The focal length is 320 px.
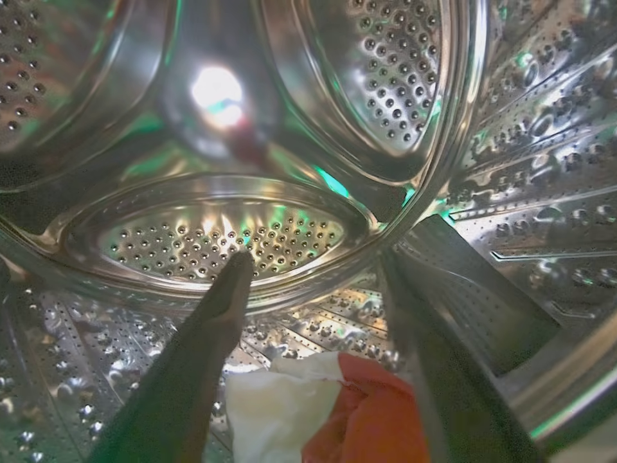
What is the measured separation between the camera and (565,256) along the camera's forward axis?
0.196 m

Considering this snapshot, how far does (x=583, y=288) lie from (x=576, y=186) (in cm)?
6.4

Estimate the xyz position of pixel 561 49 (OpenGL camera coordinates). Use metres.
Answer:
(0.162, 0.117, -0.186)

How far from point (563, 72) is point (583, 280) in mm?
134

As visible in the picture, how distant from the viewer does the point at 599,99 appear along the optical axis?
17.2 centimetres

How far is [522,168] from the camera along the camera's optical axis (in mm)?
227

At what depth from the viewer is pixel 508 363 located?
207mm

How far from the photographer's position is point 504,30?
216mm

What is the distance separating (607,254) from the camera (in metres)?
0.173

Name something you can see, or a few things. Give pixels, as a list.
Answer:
- red-and-white garment (331, 411)

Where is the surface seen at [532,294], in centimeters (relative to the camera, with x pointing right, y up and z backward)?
(15.7, -4.5, -21.4)

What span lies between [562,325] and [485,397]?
188 mm

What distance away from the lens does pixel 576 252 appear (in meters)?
0.191

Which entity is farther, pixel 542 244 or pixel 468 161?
pixel 468 161

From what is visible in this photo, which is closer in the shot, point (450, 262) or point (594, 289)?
point (594, 289)

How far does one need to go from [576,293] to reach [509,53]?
0.175m

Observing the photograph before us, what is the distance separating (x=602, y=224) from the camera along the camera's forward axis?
177 millimetres

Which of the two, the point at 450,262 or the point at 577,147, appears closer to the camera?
the point at 577,147
